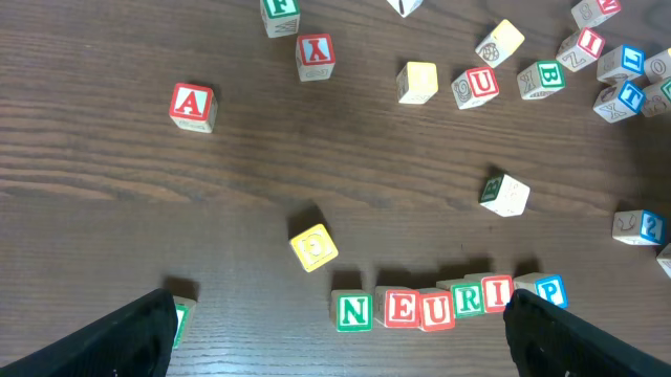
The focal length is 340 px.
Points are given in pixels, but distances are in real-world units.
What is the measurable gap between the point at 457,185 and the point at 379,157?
86 mm

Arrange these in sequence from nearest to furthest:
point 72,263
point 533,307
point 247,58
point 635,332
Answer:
point 533,307, point 72,263, point 247,58, point 635,332

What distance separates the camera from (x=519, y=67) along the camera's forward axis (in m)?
0.382

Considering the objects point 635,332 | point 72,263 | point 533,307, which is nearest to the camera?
point 533,307

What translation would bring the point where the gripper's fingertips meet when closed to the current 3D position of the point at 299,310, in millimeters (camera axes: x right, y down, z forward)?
(-33, 72, 202)

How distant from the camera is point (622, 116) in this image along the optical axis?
380 mm

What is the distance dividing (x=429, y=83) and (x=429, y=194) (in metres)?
0.106

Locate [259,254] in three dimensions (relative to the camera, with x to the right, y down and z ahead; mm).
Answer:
(-68, 58, 298)

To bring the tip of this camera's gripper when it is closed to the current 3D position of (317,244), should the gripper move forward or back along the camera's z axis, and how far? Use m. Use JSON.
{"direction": "forward", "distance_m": 0.183}

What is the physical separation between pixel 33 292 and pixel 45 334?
3.4 centimetres

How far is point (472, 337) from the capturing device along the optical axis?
0.323 meters

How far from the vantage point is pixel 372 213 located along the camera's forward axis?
0.323m

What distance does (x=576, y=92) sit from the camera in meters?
0.392

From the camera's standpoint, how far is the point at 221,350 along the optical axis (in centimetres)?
28.0

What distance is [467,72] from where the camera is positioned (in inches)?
13.09

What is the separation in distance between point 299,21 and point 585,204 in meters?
0.363

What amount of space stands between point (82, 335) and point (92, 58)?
317 mm

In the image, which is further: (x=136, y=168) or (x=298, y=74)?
(x=298, y=74)

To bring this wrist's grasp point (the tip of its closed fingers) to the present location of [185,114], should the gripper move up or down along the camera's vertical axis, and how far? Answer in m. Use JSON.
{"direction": "up", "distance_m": 0.094}

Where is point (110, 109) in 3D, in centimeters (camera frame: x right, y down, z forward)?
(-19.7, -6.9, 29.3)

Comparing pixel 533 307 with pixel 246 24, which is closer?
pixel 533 307

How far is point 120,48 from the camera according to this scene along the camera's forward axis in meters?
0.302

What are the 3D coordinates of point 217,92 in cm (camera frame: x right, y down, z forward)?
(-11.1, -8.9, 31.3)

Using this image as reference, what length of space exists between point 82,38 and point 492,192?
40.1 cm

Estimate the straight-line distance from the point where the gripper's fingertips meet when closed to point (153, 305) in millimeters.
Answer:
47

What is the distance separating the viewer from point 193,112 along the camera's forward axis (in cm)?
27.6

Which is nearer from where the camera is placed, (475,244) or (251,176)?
(251,176)
